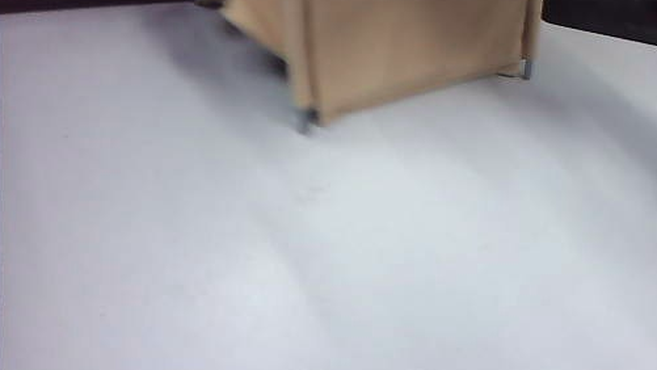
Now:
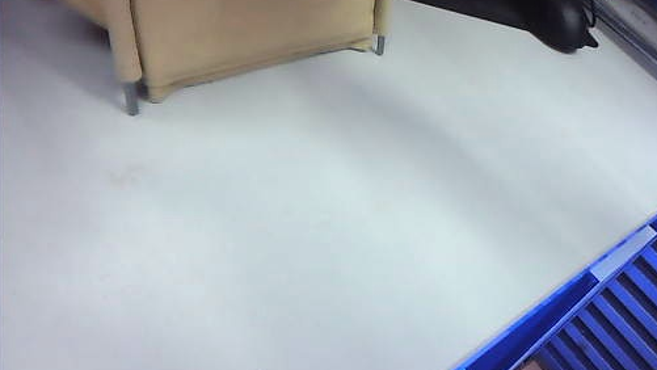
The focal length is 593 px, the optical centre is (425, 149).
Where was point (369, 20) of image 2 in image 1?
[517, 45]
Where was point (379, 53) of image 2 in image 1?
[527, 77]
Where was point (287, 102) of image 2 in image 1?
[441, 127]
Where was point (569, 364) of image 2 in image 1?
out of view
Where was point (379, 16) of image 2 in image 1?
[529, 41]
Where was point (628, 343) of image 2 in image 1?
out of view
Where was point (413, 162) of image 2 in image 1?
[566, 187]
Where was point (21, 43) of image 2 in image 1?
[214, 76]
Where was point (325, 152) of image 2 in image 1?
[478, 176]
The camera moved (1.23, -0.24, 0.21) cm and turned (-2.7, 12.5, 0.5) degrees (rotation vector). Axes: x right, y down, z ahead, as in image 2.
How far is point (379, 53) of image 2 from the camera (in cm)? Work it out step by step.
In image 1: (527, 77)
Lens distortion: small
Corrected for the turn = (527, 77) rotated by (2.7, -12.5, -0.5) degrees = (396, 49)
Disparity in x = 396 − 379 = 17 px
Pixels from centre = 396 − 425 = -29 px
Depth = (focal length × move right − pixels from centre × move ahead) / disparity = (593 × 1.23 − (-29) × 0.21) / 17 = (729.39 − (-6.09)) / 17 = 735.48 / 17 = 43.3 cm
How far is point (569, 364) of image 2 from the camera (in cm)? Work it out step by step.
In image 1: out of view, so can't triangulate
Depth ≈ 118.1 cm
